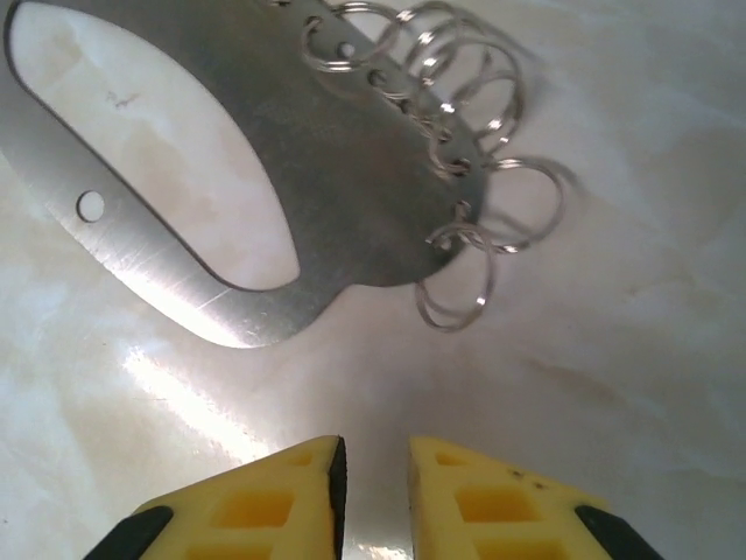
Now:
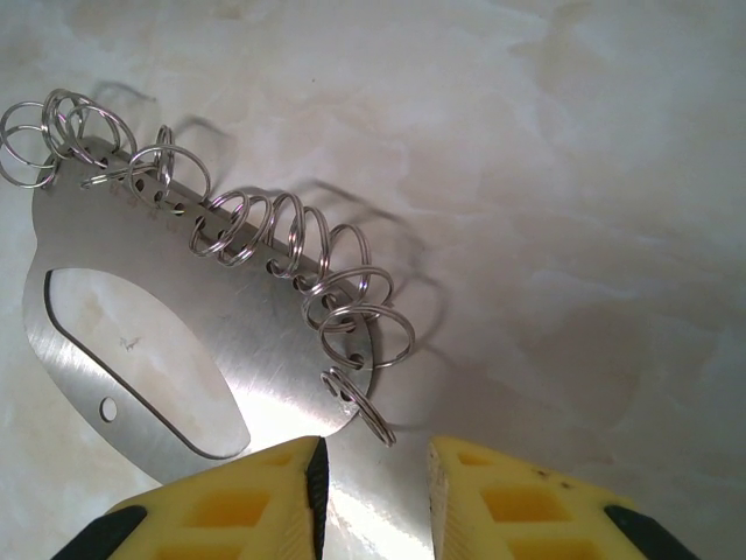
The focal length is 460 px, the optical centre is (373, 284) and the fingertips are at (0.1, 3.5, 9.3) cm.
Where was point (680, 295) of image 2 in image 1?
out of view
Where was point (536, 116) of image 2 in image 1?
out of view
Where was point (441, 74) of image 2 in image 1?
out of view
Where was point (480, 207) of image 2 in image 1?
[614, 9]
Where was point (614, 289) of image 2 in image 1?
[735, 118]
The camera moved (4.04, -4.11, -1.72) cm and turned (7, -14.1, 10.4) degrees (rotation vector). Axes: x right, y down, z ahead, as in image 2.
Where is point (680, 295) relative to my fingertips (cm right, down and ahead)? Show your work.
Same point in image 1: out of view, so can't triangulate
Estimated depth ≈ 9.3 cm
Right of the camera = (x − centre x) × depth / focal length = (680 − 373) × 9.3 / 460 = 6.2 cm
Down from the camera = (y − centre y) × depth / focal length = (295 − 284) × 9.3 / 460 = 0.2 cm
Offset = (right, down, depth) − fingertips = (6.2, 0.2, 9.3) − (0.1, 3.5, 9.3) = (6.1, -3.3, 0.0) cm
Between the fingers? no
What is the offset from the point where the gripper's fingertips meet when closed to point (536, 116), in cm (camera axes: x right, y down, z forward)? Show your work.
Same point in image 1: out of view, so can't triangulate
Estimated depth ≈ 10.7 cm
Right of the camera = (x − centre x) × depth / focal length = (536 − 373) × 10.7 / 460 = 3.8 cm
Down from the camera = (y − centre y) × depth / focal length = (116 − 284) × 10.7 / 460 = -3.9 cm
Offset = (right, down, depth) − fingertips = (3.8, -3.9, 10.7) − (0.1, 3.5, 9.3) = (3.7, -7.4, 1.4) cm
Between the fingers? no
